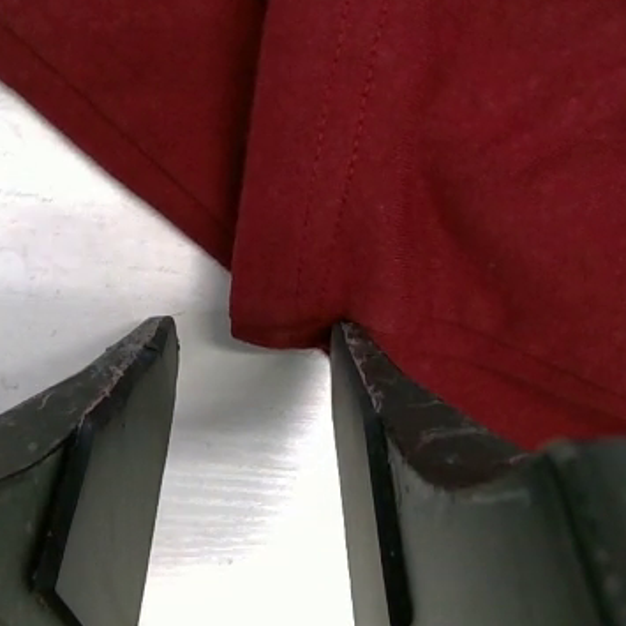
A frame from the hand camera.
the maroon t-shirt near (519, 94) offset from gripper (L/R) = 58 mm right
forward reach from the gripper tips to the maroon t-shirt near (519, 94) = 42 mm
